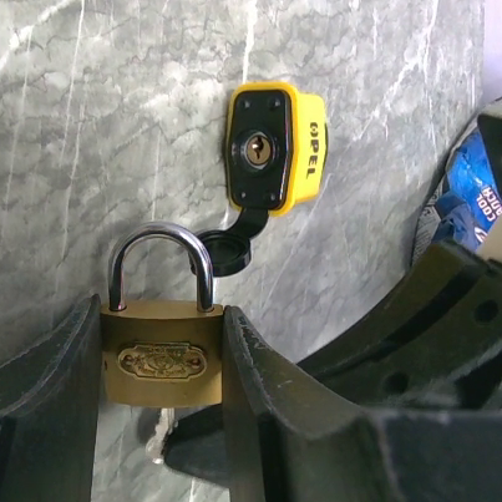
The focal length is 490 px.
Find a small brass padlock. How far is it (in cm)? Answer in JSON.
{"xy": [161, 346], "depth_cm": 14.0}
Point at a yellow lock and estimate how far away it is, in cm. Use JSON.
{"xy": [275, 160], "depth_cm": 18.0}
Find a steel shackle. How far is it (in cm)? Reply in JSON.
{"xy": [167, 229], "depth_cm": 13.8}
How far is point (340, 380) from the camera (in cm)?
15.9
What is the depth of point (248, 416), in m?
0.078
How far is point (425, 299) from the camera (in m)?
0.159
